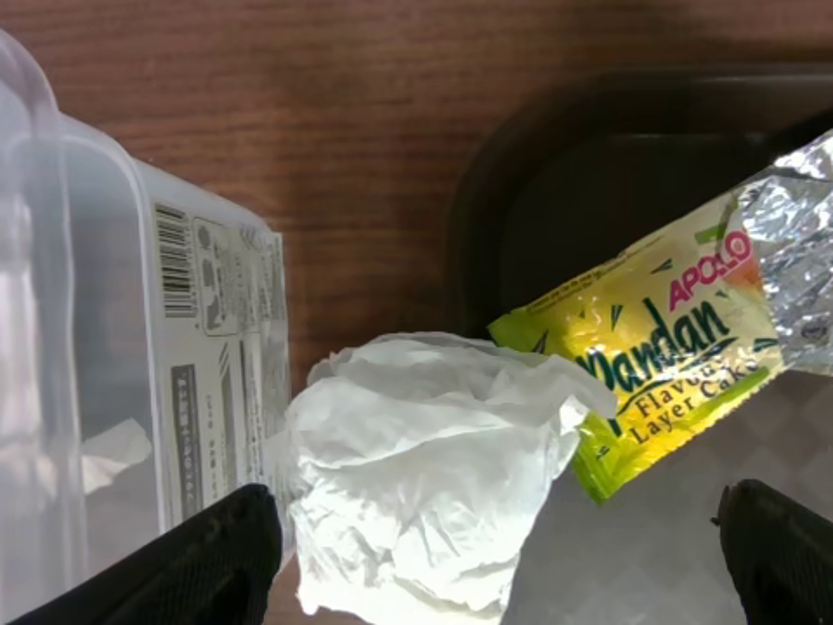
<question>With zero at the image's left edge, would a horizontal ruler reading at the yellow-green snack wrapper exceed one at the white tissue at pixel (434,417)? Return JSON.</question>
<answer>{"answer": "yes"}</answer>
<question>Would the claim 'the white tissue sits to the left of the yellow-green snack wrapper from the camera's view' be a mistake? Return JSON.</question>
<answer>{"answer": "no"}</answer>
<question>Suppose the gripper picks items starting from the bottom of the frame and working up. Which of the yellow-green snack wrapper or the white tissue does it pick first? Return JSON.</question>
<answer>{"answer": "the white tissue"}</answer>
